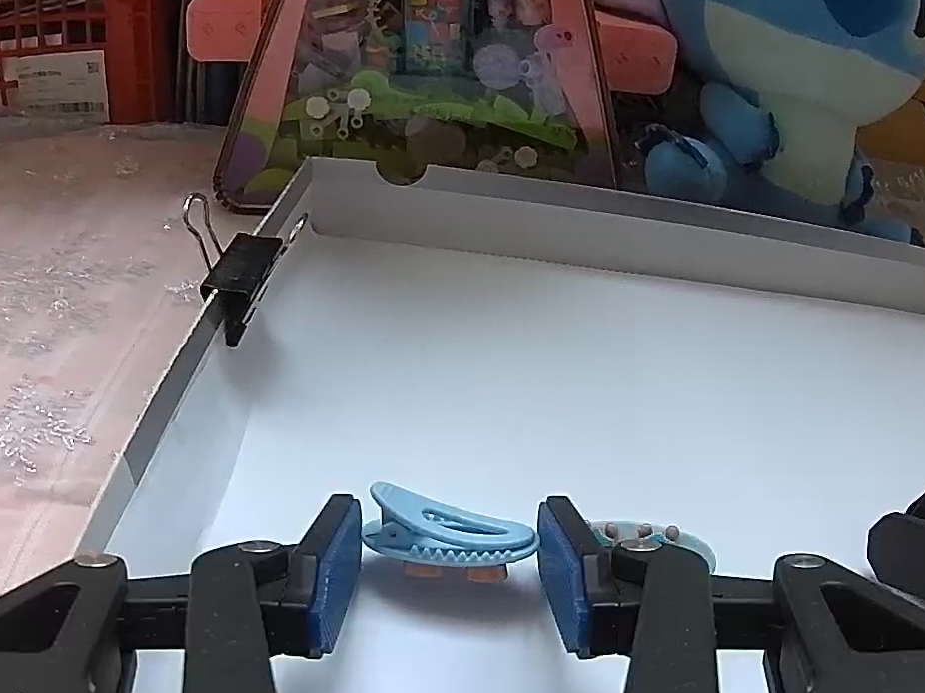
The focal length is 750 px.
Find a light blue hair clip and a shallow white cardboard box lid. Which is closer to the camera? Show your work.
Light blue hair clip: at (451, 534), depth ≈ 15.3 cm
Shallow white cardboard box lid: at (660, 344), depth ≈ 25.9 cm
Comparison: 15.3 < 25.9
Answer: light blue hair clip
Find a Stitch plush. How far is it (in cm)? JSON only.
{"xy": [790, 24], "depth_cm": 27.9}
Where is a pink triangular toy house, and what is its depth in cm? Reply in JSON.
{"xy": [431, 4], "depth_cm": 29.4}
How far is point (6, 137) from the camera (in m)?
0.352
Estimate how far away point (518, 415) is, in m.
0.221
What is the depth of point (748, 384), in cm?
24.5
